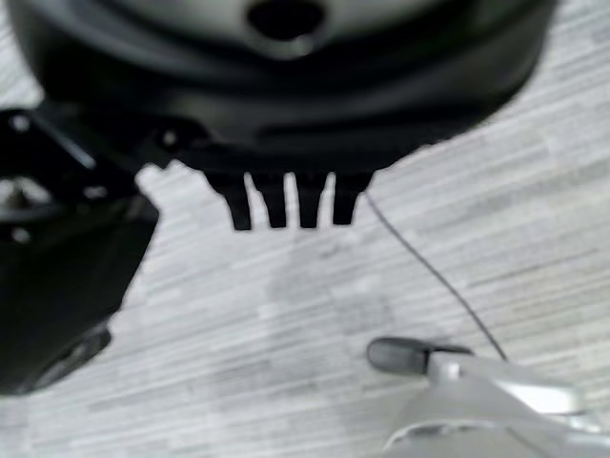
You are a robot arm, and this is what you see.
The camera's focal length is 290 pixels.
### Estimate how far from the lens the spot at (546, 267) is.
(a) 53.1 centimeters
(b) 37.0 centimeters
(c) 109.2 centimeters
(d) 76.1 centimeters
a

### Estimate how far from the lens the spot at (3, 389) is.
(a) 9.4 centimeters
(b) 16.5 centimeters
a

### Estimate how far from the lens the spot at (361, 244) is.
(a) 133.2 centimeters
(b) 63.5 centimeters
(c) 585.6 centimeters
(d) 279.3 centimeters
b

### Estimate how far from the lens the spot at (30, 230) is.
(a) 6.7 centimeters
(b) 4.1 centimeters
a

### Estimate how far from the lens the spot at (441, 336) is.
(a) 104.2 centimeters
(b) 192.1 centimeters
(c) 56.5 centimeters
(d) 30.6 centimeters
c

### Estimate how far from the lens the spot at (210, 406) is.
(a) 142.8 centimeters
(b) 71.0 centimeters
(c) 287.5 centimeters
b

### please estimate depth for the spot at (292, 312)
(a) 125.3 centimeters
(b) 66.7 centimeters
b

